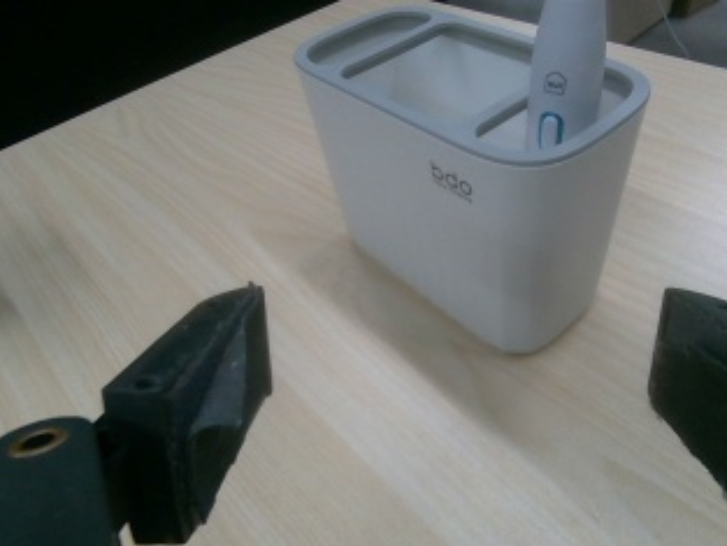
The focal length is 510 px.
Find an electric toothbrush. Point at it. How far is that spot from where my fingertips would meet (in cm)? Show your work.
Where the fingertips would meet: at (452, 308), depth ≈ 11.2 cm
Electric toothbrush: at (558, 70), depth ≈ 15.7 cm
Forward = object depth - fingertip depth = 15.7 - 11.2 = 4.5 cm
Right of the fingertips ≈ 3.7 cm
Down from the fingertips ≈ -7.1 cm
Distance = √(forward² + right² + down²) = √(4.5² + 3.7² + (-7.1)²) = 9.2 cm
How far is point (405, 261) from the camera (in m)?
0.258
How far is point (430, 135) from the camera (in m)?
0.173
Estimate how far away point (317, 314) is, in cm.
27.1
